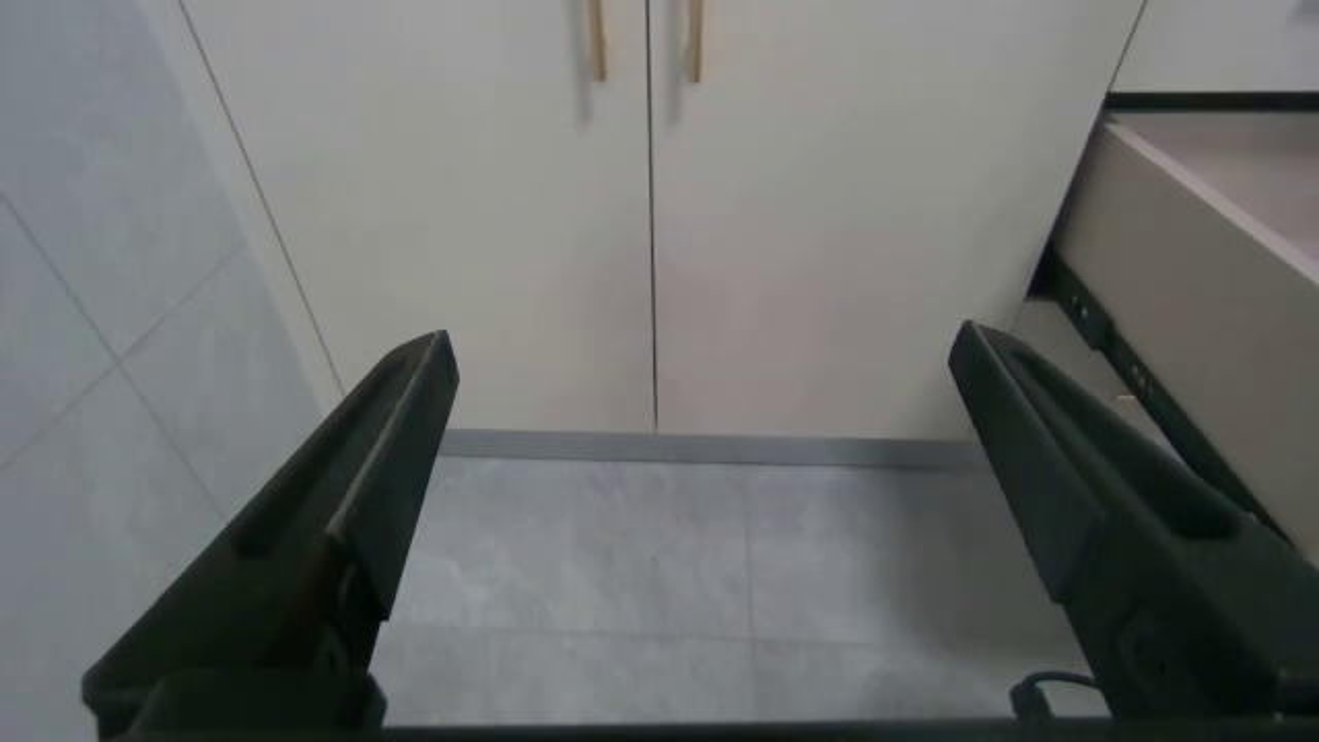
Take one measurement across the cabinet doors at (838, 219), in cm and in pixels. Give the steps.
True span ≈ 41.2 cm
Endpoints: (652, 219), (1052, 219)
Apparent span = 1052 - 652 = 400 px
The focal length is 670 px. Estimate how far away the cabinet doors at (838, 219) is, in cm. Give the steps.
Distance = focal length * true span / apparent span = 670 * 41.2 / 400 = 69.0 cm
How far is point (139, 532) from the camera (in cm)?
61.7
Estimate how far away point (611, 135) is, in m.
0.646
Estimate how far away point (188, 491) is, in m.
0.678
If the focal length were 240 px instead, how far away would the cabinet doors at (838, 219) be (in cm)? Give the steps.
Distance = focal length * true span / apparent span = 240 * 41.2 / 400 = 24.7 cm
